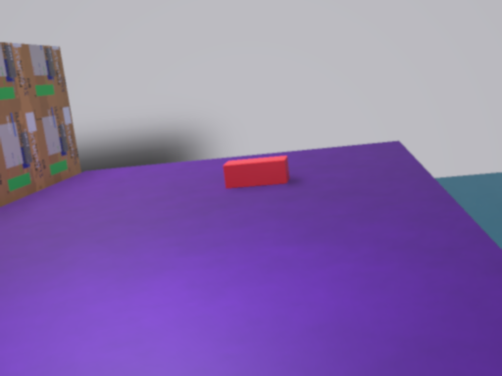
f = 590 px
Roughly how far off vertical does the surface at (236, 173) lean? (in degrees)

~0°

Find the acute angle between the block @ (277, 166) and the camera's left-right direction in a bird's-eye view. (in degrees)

~9°

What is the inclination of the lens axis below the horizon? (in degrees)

~11°

